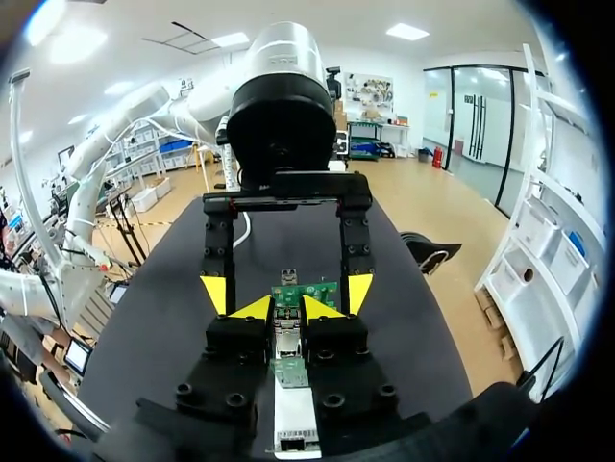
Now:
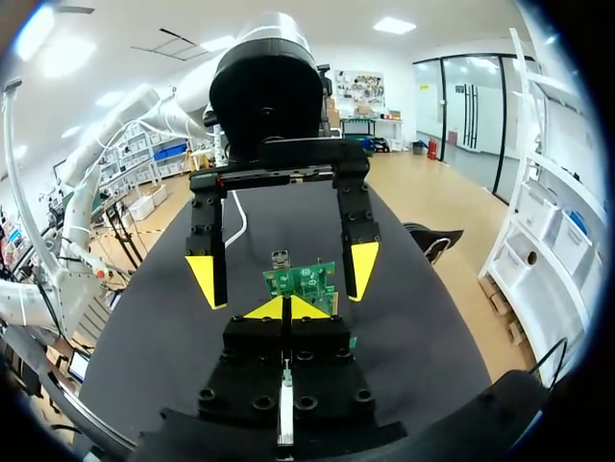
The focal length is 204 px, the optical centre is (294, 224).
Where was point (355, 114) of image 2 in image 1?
[362, 117]
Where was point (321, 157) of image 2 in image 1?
[327, 192]
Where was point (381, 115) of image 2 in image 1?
[389, 121]
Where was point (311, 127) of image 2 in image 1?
[321, 160]
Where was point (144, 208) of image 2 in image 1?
[147, 200]
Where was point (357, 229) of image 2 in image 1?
[355, 261]
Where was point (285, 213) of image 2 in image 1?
[289, 220]
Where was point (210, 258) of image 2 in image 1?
[223, 279]
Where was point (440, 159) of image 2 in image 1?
[445, 168]
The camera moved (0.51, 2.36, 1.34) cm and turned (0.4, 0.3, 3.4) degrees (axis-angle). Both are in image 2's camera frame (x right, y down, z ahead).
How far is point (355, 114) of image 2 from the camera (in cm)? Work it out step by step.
In image 1: (362, 117)
Lens distortion: too large to triangulate
Depth by eye ≈ 342.7 cm
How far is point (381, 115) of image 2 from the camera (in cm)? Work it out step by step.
In image 1: (389, 121)
Lens distortion: too large to triangulate
Depth by eye ≈ 347.7 cm
